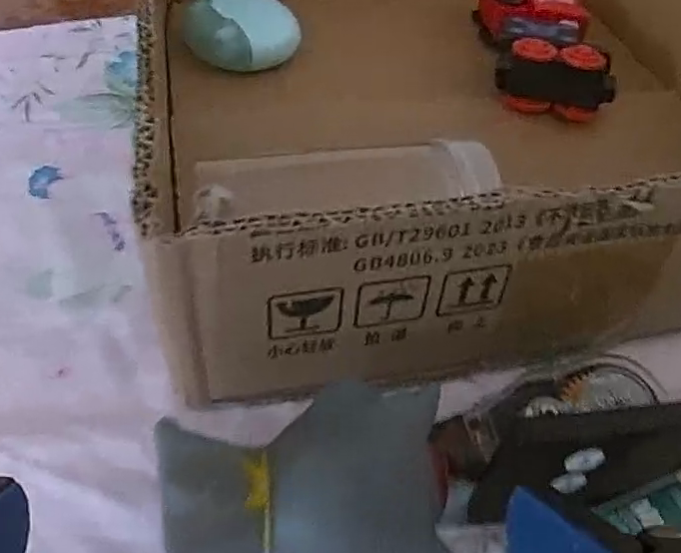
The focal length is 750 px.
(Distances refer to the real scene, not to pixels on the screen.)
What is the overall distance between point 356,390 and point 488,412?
0.06 meters

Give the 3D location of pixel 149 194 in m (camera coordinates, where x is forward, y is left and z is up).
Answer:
(0.177, 0.046, 0.020)

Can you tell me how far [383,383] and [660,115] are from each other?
0.19m

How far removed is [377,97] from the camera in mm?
317

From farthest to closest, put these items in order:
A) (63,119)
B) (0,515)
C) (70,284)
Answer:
(63,119)
(70,284)
(0,515)

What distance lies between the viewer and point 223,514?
164 mm

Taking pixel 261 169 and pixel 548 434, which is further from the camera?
pixel 261 169

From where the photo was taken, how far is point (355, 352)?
215mm

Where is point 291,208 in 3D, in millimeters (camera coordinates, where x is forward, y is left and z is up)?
(200, 13, 18)

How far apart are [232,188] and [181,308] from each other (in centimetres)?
4.0

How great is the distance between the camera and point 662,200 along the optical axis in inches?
7.65

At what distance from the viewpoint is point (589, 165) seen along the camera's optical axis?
0.29m

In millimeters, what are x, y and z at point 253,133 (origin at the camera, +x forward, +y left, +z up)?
(292, 34, 57)

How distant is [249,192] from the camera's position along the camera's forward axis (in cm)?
20.4

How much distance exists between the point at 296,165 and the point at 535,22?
0.17 m

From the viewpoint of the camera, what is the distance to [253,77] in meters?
0.32

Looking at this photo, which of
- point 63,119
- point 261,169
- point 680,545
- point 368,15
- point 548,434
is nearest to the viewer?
point 680,545

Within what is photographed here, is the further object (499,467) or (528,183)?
(528,183)

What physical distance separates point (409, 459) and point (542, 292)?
6.8cm

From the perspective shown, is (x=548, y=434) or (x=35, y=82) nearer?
(x=548, y=434)

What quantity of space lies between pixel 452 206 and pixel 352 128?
0.13 metres

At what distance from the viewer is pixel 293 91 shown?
315 millimetres

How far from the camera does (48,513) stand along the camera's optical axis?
19.4cm
